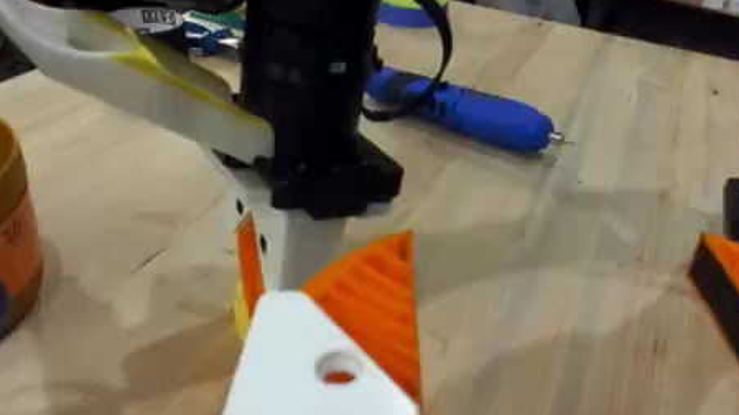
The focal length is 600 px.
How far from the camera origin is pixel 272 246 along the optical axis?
27.3cm

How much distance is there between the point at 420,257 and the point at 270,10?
0.246 meters

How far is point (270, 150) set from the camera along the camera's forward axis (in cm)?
25.9

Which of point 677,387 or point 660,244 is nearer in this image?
point 677,387

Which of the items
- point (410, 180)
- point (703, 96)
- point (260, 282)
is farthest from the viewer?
point (703, 96)

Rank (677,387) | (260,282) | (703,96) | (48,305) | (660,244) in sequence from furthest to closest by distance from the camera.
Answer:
(703,96) → (660,244) → (48,305) → (677,387) → (260,282)

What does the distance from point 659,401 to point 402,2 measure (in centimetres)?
66.3

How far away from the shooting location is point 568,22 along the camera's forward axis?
152.9 centimetres

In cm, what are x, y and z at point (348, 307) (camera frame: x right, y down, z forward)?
(-0.5, 2.6, 15.7)

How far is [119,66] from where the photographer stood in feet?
0.696

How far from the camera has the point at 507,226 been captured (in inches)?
18.89

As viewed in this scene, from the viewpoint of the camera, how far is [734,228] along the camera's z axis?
18.34 inches

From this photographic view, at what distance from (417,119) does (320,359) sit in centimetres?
51.5

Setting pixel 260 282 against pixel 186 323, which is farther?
pixel 186 323

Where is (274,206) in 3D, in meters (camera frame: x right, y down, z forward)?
(-0.040, 0.000, 0.257)

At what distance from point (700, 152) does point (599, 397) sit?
37.7 cm

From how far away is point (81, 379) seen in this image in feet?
1.121

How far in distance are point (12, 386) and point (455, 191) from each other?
34.0 centimetres

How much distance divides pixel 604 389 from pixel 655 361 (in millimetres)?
47

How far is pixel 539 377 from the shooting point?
13.95 inches

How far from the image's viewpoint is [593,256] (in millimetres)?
455

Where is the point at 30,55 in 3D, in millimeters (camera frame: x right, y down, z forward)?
(-108, -48, 201)

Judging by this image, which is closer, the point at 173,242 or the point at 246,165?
the point at 246,165
